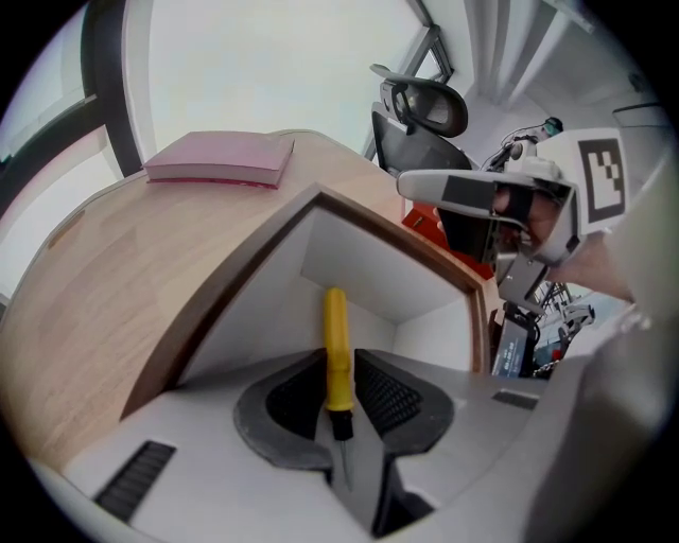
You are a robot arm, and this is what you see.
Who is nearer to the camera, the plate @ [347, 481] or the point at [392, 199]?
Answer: Can't see any plate.
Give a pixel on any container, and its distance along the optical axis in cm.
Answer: [371, 277], 11.3cm
